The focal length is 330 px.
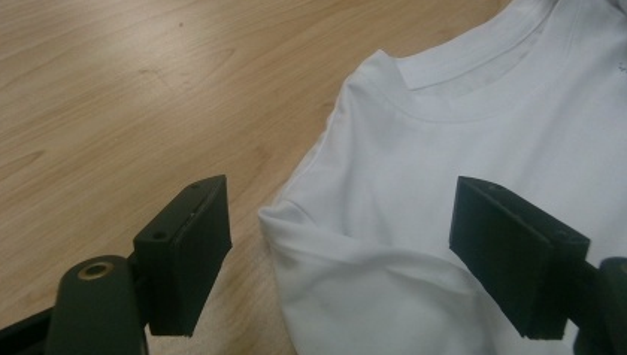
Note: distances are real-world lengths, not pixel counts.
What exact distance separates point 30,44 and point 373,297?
210 mm

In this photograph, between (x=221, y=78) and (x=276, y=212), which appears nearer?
(x=276, y=212)

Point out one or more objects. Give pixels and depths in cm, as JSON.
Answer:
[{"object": "shirt", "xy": [479, 133], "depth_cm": 14.6}]

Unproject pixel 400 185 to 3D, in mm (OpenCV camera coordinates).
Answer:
(36, 3, 132)

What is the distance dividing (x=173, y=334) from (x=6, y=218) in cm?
10.4

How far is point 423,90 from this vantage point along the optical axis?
158mm

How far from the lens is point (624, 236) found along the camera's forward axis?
124 millimetres

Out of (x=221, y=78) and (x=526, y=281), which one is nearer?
(x=526, y=281)

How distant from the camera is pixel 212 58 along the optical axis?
0.545 ft

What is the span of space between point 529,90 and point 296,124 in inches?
4.58

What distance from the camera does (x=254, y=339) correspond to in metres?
0.104

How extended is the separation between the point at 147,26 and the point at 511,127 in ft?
0.639

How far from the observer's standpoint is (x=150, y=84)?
0.156 m

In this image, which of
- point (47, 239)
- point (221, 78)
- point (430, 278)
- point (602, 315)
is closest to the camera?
point (602, 315)

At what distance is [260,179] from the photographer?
133mm

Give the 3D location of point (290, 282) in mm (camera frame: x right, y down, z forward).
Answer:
(-8, 35, 106)

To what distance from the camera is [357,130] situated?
134mm

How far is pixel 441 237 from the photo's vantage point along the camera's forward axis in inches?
4.79
